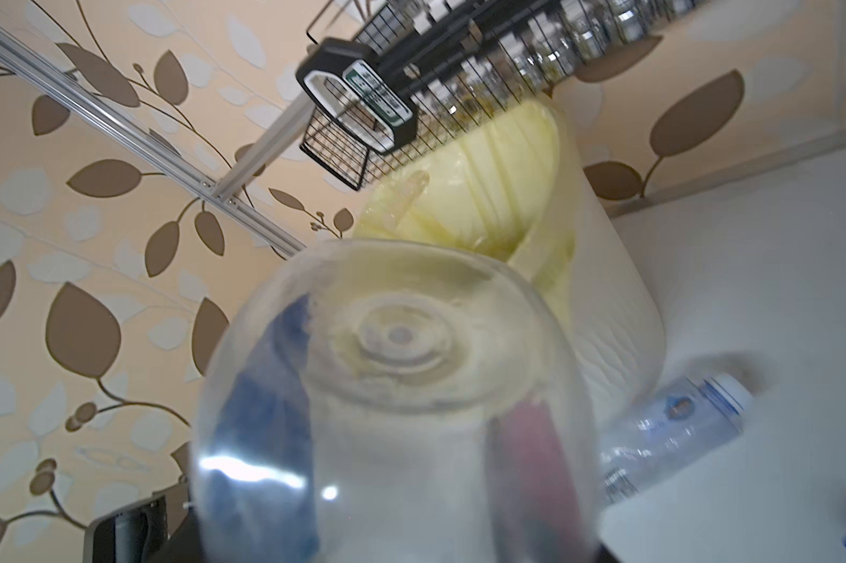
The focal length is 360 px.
How wide is the white bottle at [688, 419], so I know how far to open the claw?
7.2 cm
